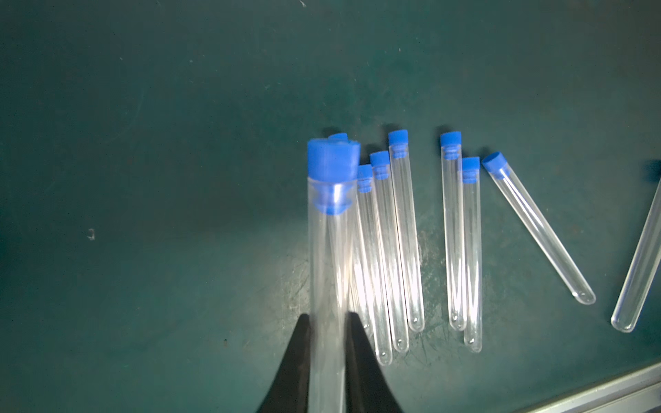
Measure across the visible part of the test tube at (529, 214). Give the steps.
True size: about 16.6 cm
Endpoints: (490, 155), (589, 304)
Size in pixels = sqrt((589 - 490)^2 + (304 - 155)^2) = 179 px
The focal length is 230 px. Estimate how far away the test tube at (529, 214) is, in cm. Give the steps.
Depth = focal length * true size / size in pixels = 230 * 16.6 / 179 = 21.3 cm
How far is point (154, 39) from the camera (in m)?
0.171
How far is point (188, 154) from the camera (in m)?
0.177
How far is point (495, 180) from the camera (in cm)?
20.0
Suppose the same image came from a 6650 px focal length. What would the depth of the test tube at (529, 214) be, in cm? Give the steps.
Depth = focal length * true size / size in pixels = 6650 * 16.6 / 179 = 616.7 cm
